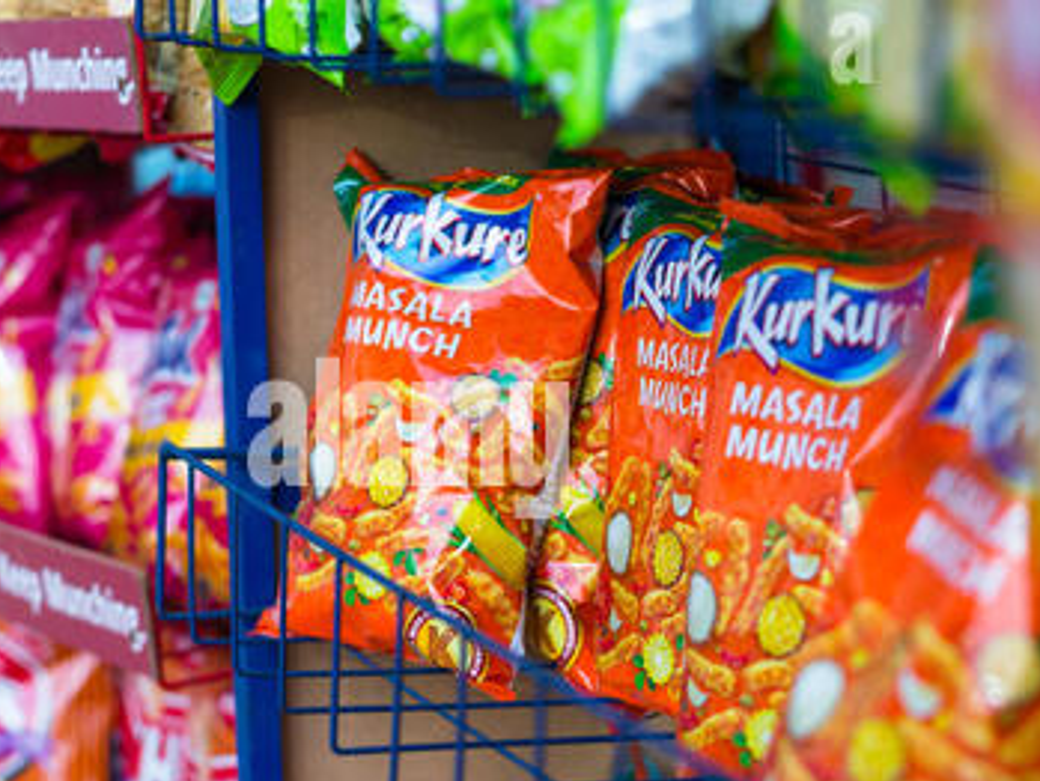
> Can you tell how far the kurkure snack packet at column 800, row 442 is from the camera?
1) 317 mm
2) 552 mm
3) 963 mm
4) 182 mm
3
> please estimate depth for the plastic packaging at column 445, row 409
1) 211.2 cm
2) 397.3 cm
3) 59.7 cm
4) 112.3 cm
4
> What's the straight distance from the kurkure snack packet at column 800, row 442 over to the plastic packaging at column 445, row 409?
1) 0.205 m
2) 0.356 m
1
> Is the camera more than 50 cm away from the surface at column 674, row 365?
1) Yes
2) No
1
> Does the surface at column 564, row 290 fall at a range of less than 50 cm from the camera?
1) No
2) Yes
1
